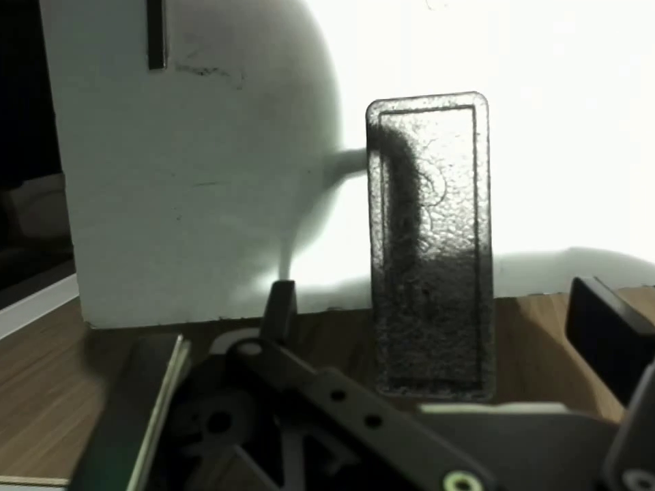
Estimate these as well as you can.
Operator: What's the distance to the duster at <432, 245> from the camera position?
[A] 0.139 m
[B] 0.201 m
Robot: B
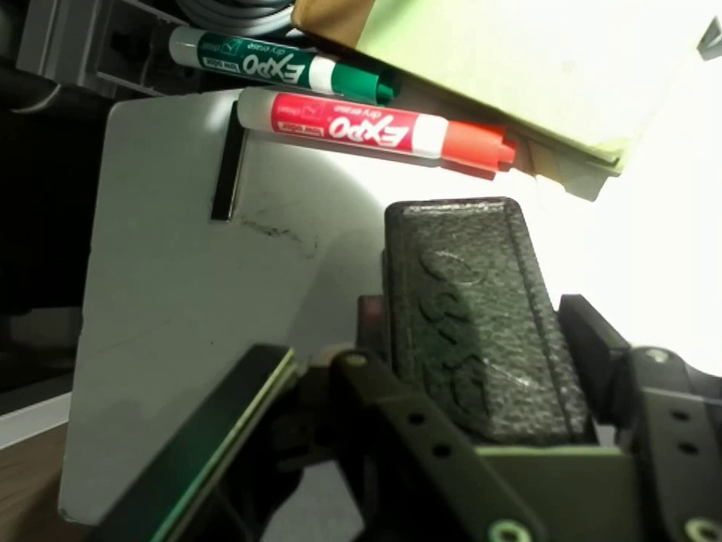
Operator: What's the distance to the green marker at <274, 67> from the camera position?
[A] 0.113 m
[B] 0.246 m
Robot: B
